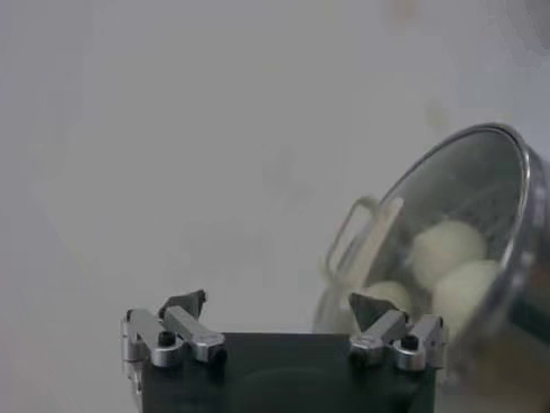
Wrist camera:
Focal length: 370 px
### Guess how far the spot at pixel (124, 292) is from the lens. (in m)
approximately 0.613 metres

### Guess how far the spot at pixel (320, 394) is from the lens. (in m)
approximately 0.134 metres

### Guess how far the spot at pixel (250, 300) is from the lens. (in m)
approximately 0.634 metres

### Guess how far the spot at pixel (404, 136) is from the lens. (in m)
approximately 0.694 metres

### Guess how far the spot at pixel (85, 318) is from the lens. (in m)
approximately 0.602 metres

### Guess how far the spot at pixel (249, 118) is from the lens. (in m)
approximately 0.665 metres

